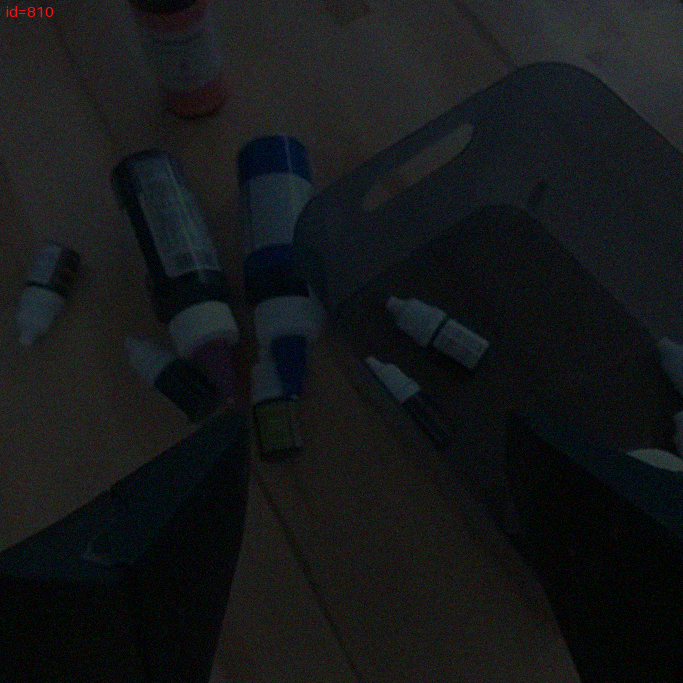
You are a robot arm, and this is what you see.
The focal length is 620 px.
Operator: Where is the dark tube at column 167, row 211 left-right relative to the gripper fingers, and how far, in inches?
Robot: left: 3.3
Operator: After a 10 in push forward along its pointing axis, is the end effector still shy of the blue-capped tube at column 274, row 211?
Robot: no
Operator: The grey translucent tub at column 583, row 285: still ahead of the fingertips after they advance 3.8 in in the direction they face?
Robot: yes
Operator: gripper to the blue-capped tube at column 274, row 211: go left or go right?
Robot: left
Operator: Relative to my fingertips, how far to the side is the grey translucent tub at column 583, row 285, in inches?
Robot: right: 4.2
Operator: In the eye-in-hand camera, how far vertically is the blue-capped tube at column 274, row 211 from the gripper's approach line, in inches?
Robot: up: 0.5
